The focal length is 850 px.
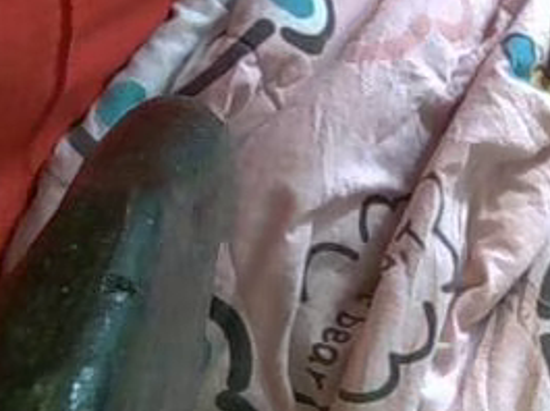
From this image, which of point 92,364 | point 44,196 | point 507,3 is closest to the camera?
point 92,364

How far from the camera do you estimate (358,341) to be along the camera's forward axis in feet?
1.30

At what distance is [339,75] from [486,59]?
0.319 ft

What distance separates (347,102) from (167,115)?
1.081ft

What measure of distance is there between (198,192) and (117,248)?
2.1 centimetres

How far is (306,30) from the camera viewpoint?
1.408 ft

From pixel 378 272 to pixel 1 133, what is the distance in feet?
0.64

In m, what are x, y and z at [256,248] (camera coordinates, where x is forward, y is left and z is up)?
(0.398, 0.009, -0.019)

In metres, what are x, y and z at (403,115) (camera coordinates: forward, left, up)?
(0.434, -0.067, 0.048)

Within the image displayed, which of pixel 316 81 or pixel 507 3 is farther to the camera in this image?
pixel 507 3

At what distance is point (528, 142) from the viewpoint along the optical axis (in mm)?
446

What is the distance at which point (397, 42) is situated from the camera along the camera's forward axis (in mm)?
448

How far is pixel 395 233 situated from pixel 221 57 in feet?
0.40

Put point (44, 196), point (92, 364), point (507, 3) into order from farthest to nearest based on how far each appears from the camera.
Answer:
point (507, 3) → point (44, 196) → point (92, 364)

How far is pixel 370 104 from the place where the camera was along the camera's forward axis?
427mm

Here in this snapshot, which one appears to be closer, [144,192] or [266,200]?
[144,192]

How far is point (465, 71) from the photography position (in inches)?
18.06

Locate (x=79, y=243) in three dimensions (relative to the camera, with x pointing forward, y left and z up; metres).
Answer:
(0.071, 0.016, -0.003)

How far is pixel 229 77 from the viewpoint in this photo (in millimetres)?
405

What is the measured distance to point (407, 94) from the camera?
1.434 ft

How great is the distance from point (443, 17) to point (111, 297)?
0.44 m

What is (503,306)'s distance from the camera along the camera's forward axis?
0.42 metres

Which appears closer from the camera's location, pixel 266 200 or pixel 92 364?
pixel 92 364
